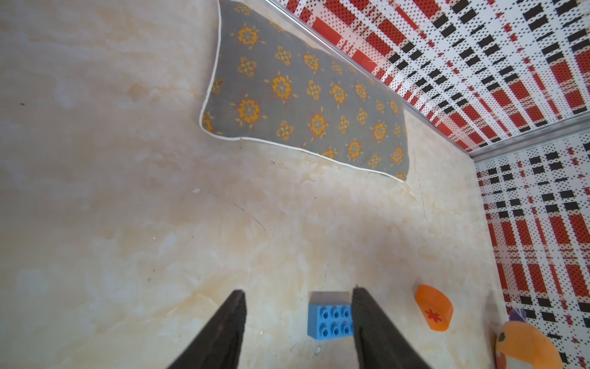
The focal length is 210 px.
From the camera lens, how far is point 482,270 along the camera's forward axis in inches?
20.87

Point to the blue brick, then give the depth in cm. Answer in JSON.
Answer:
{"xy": [330, 316], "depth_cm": 24.4}

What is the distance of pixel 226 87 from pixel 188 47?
0.275 ft

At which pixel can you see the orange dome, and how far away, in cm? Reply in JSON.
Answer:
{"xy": [434, 308], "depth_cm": 34.4}

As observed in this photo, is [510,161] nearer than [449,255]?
No

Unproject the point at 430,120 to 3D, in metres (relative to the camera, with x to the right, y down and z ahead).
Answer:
(0.399, -0.176, 0.628)

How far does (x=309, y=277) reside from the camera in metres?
0.264

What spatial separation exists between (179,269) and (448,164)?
66.7 cm

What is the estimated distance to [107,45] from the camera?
207 mm

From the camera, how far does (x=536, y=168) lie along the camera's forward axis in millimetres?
619

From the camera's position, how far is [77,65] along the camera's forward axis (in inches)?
7.49

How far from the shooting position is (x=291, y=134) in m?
0.259

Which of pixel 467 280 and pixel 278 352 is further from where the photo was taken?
pixel 467 280

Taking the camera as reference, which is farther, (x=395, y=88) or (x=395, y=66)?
(x=395, y=88)

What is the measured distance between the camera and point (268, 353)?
21.6 centimetres

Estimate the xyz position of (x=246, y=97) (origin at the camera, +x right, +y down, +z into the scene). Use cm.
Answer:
(-5.7, -8.7, 22.8)

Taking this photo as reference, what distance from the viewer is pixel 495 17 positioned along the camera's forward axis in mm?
390

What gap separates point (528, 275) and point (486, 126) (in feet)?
1.357

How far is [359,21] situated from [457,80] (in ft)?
0.980
